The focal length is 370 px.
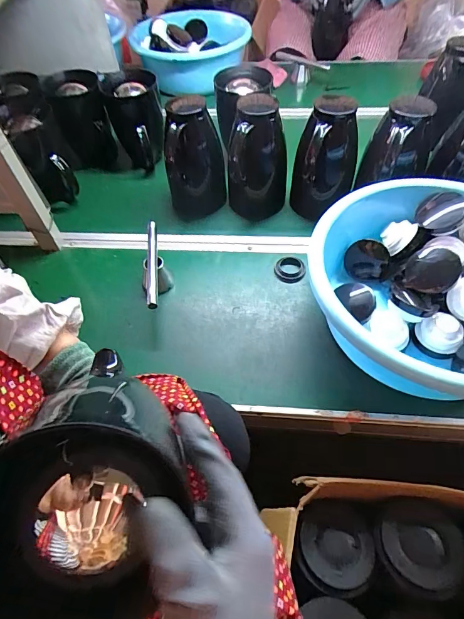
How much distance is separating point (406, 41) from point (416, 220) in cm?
82.4

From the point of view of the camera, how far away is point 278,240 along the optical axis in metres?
0.729

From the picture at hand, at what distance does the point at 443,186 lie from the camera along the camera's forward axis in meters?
0.607

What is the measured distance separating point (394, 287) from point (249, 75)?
507 mm

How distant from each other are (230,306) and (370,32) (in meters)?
0.973

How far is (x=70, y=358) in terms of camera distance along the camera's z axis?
389mm

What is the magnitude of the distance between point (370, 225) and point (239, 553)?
57.7 centimetres

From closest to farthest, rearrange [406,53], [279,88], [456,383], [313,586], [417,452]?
[456,383], [313,586], [417,452], [279,88], [406,53]

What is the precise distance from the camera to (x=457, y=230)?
59.4 cm

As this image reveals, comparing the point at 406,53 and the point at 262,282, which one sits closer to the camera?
the point at 262,282

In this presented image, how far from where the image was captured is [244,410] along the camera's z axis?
1.817ft

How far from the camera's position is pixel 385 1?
3.143ft

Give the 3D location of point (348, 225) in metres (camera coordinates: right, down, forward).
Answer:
(0.201, -0.146, 0.635)

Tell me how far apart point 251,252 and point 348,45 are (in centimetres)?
82.3

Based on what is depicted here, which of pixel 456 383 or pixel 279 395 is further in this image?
pixel 279 395

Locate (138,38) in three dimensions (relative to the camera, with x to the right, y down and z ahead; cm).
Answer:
(-25.1, -72.3, 98.1)

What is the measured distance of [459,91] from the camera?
2.632ft

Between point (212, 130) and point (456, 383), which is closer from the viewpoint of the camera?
point (456, 383)

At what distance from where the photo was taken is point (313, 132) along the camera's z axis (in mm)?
636

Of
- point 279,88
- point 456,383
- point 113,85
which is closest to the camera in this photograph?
point 456,383

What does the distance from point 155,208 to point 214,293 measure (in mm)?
317

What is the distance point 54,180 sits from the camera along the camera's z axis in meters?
0.829

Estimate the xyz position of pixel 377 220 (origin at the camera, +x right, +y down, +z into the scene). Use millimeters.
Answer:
(258, -157, 649)
